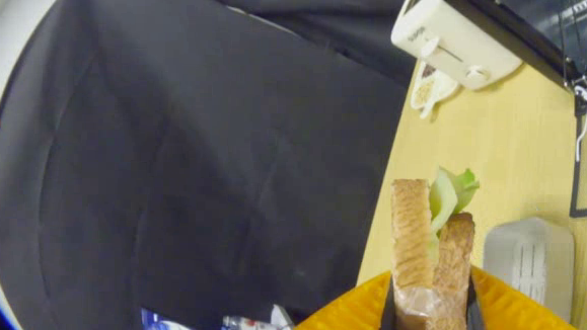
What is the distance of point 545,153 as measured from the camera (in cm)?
25.7

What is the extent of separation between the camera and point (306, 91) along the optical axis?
0.898 metres

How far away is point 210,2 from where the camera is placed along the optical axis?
2.971ft

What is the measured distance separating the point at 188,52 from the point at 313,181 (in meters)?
0.567

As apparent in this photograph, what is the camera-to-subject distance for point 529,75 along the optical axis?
1.034 ft

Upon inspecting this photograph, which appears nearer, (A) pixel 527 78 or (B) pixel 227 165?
(A) pixel 527 78

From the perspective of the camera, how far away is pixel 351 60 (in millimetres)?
912

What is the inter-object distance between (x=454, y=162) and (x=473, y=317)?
0.373m

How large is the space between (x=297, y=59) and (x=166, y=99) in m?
0.402

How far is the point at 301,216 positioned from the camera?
0.888m

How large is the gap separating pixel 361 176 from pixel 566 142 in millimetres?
666

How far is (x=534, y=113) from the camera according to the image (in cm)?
28.9

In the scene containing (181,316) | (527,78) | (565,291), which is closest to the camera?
(565,291)

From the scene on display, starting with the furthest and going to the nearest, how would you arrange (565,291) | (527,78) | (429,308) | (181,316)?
(181,316) → (527,78) → (565,291) → (429,308)

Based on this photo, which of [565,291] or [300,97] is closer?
[565,291]

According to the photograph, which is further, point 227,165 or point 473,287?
point 227,165

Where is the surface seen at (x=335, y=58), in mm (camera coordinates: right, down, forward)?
(102, -346, 900)

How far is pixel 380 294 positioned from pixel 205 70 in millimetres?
909

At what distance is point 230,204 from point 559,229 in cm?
79.5

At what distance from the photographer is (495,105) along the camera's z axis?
0.366 metres

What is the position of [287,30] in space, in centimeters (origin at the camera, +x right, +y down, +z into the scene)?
(-4.7, -43.7, 90.4)

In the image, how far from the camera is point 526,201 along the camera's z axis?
262 mm

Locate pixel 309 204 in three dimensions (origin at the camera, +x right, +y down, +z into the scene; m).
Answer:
(0.040, 0.121, 0.890)
